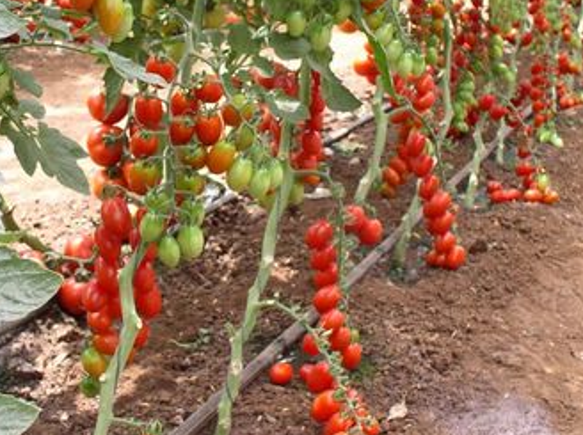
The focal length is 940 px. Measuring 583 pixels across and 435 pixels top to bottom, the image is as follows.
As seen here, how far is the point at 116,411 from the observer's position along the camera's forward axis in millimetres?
2418

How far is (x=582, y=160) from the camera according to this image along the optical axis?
4.84 metres

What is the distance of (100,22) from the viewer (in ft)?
4.21

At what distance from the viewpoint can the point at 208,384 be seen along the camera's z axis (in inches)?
100

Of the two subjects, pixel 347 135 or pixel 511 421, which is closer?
pixel 511 421

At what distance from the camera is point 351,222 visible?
8.26 feet

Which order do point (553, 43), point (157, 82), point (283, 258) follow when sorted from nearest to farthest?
point (157, 82) → point (283, 258) → point (553, 43)

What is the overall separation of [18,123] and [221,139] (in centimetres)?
40

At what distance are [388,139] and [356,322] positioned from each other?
186 centimetres

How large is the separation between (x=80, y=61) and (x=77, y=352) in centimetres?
402

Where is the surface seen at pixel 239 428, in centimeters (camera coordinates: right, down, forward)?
(-14, 54, 242)

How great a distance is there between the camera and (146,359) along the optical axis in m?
2.67

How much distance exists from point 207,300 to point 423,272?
2.69 feet

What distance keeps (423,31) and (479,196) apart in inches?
49.6

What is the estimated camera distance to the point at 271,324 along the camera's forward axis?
2892mm

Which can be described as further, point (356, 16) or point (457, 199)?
point (457, 199)

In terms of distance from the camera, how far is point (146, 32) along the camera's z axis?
6.30 ft

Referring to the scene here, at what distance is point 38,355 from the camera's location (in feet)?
8.65

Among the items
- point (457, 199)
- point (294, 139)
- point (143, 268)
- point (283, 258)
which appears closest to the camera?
point (143, 268)

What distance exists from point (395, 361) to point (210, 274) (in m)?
0.74

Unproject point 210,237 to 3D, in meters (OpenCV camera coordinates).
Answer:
(-0.29, 0.07, 3.38)

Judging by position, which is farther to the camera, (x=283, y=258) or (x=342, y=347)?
(x=283, y=258)

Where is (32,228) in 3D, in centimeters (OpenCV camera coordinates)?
(-95, 4, 341)
